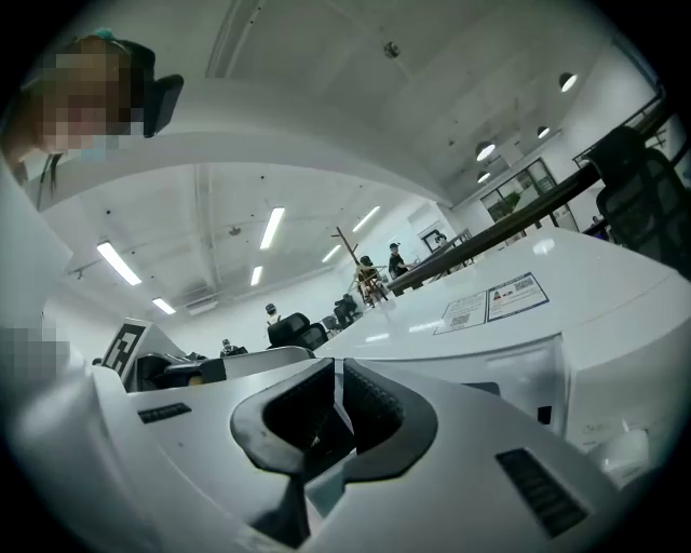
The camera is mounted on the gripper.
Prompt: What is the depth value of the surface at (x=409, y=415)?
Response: 4.8 cm.

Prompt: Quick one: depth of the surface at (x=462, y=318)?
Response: 14.9 cm.

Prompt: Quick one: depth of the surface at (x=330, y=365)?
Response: 9.5 cm.

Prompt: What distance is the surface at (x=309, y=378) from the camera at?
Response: 7.5 cm.

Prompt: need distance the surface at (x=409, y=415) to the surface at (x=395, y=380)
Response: 2.2 cm.

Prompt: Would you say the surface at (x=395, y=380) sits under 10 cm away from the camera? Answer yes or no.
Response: Yes.

